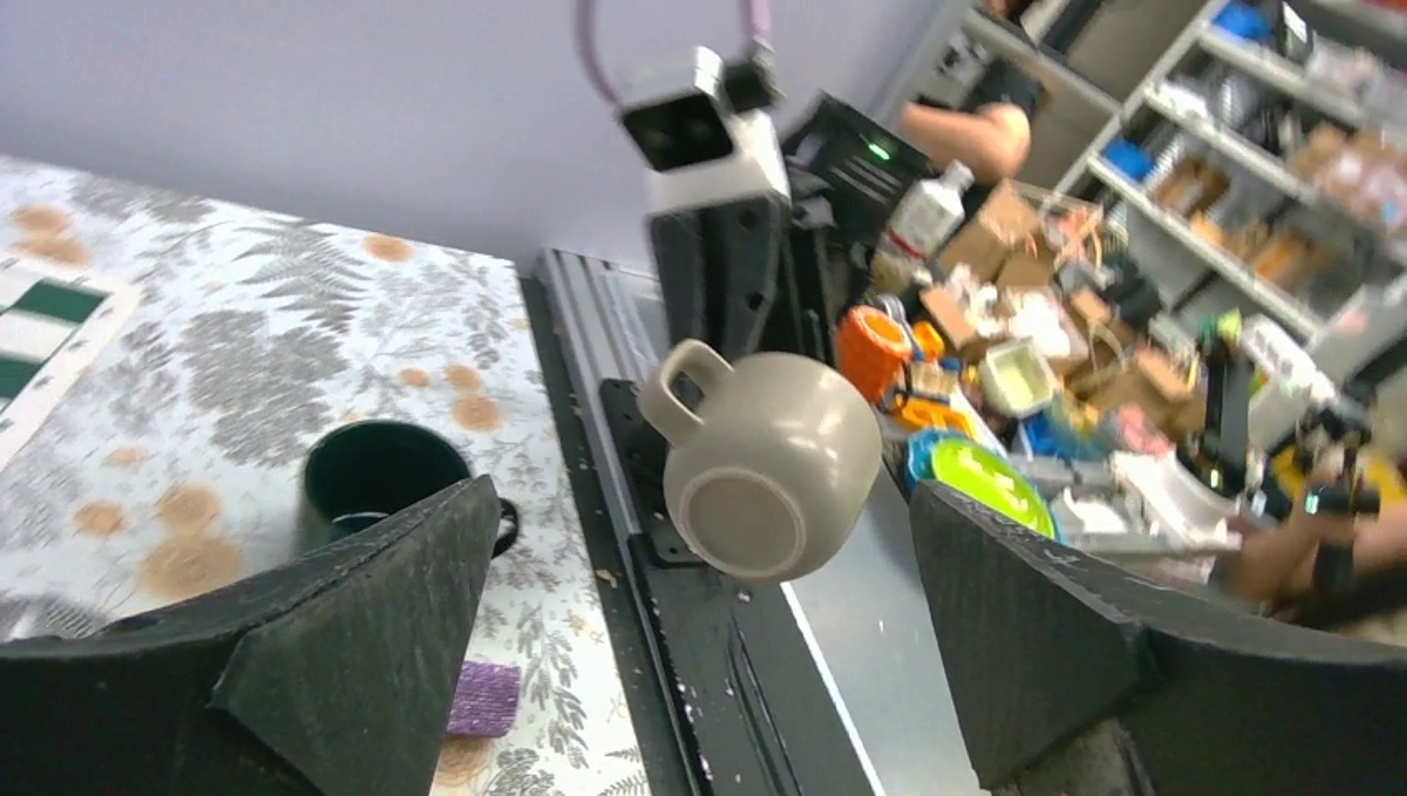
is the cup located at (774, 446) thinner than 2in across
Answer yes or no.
no
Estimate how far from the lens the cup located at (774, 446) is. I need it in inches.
8.0in
